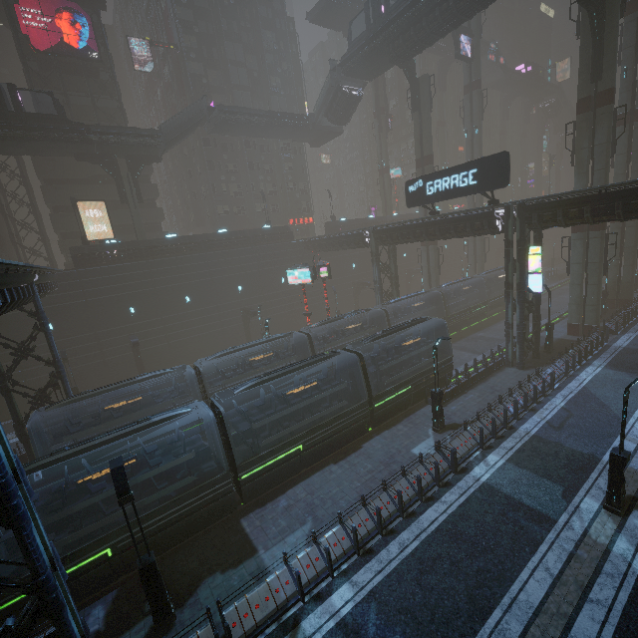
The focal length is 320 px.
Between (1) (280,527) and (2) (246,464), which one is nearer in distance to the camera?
(1) (280,527)

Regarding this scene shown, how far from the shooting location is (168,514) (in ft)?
41.4

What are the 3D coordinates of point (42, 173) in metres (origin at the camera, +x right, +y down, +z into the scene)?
(-30.62, -16.06, 35.31)

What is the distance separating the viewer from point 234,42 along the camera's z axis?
146 feet

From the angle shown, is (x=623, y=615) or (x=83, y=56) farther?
(x=83, y=56)

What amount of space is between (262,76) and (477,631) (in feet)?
202

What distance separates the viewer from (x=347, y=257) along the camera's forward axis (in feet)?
156

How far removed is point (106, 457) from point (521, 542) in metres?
19.5

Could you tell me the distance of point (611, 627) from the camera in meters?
8.72

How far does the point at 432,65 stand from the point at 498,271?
4684cm

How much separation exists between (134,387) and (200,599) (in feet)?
41.2

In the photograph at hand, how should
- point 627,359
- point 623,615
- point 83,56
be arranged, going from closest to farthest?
1. point 623,615
2. point 627,359
3. point 83,56

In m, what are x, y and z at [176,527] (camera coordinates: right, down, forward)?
(-5.76, 8.48, 12.95)

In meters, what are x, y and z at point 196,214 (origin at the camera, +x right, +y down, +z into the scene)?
(-18.49, -15.78, 48.31)

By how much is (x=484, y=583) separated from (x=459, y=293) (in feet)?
96.2

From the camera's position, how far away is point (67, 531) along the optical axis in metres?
12.3

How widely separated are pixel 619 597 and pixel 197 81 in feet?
188

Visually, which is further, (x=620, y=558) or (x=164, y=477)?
(x=164, y=477)

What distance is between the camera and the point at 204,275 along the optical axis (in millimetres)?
36031

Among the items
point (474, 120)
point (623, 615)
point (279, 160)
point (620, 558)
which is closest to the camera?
point (623, 615)

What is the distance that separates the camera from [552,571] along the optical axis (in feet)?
33.8

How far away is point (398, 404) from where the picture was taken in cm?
2005

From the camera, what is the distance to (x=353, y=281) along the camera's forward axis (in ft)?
158
